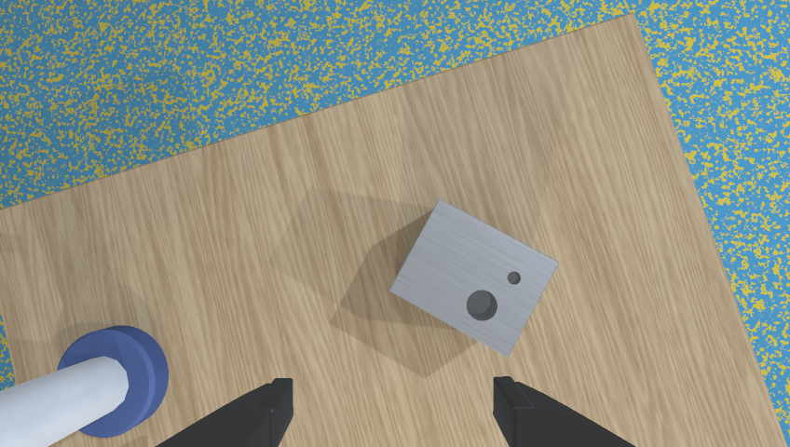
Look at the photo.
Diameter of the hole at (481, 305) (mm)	21
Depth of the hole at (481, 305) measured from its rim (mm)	25
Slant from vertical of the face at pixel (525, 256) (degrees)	90
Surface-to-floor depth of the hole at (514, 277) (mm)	10
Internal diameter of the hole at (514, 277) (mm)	9
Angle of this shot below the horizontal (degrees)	85
